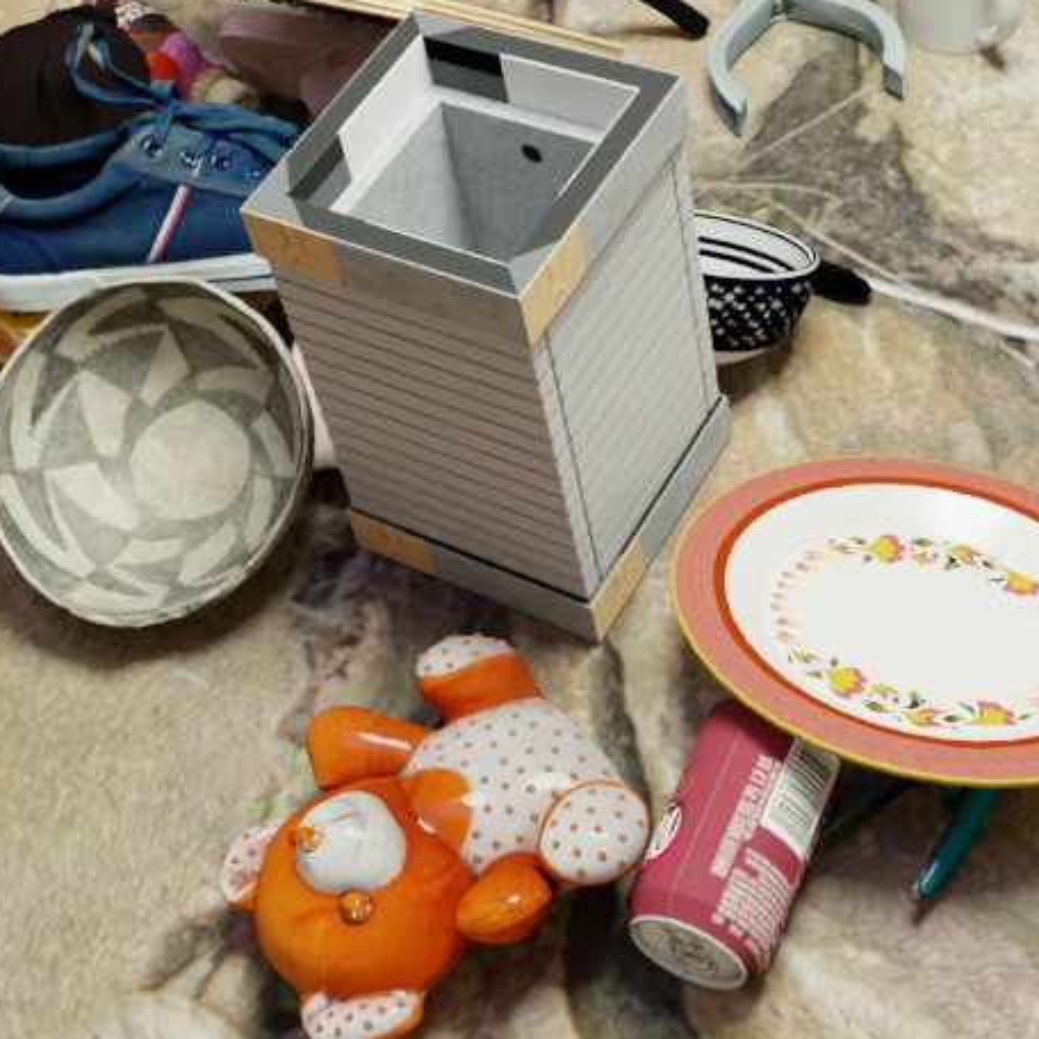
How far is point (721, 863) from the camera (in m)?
0.861
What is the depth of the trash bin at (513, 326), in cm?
99.3
